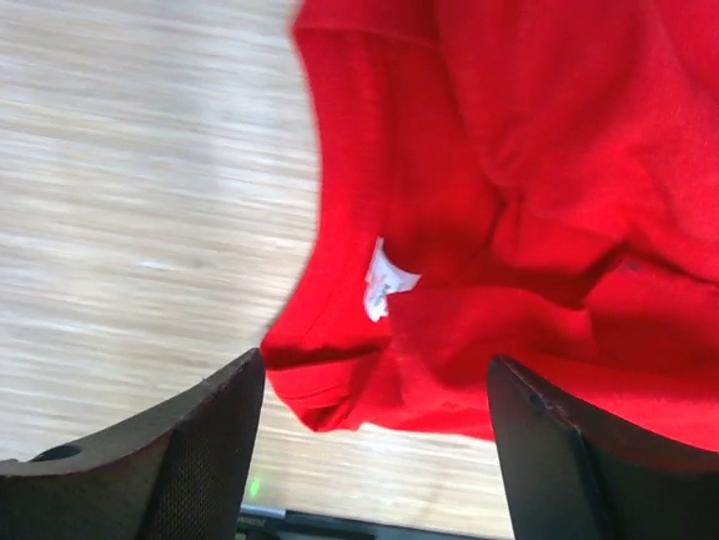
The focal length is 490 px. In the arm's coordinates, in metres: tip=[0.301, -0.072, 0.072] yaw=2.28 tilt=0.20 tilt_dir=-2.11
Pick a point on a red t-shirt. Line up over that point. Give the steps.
Red t-shirt: pixel (573, 163)
Where the gripper would land: (389, 265)
Offset right in the picture ≈ 0.061 m
Offset up in the picture ≈ 0.042 m
Picture right, in the arm's axes = (cos(yaw), sin(yaw)) = (cos(2.28), sin(2.28)) = (-0.651, 0.759)
Picture up, in the arm's axes = (-sin(yaw), cos(yaw)) = (-0.759, -0.651)
Move = offset right × picture right + offset up × picture up = 0.061 × (-0.651, 0.759) + 0.042 × (-0.759, -0.651) = (-0.072, 0.019) m
New position = tip + move = (0.301, -0.072) + (-0.072, 0.019) = (0.229, -0.053) m
Distance to move = √((-0.072)² + 0.019²) = 0.074 m
Lined up to begin with (within 0.02 m)? 0.074 ≥ 0.02, so no
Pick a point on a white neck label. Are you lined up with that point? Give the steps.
White neck label: pixel (385, 280)
Where the gripper would land: (389, 265)
Offset right in the picture ≈ -0.001 m
Offset up in the picture ≈ -0.006 m
Picture right, in the arm's axes = (cos(yaw), sin(yaw)) = (cos(2.28), sin(2.28)) = (-0.651, 0.759)
Picture up, in the arm's axes = (-sin(yaw), cos(yaw)) = (-0.759, -0.651)
Move = offset right × picture right + offset up × picture up = -0.001 × (-0.651, 0.759) + (-0.006) × (-0.759, -0.651) = (0.005, 0.003) m
New position = tip + move = (0.301, -0.072) + (0.005, 0.003) = (0.306, -0.069) m
Distance to move = √(0.005² + 0.003²) = 0.006 m
Lined up (within 0.02 m)? 0.006 < 0.02, so yes
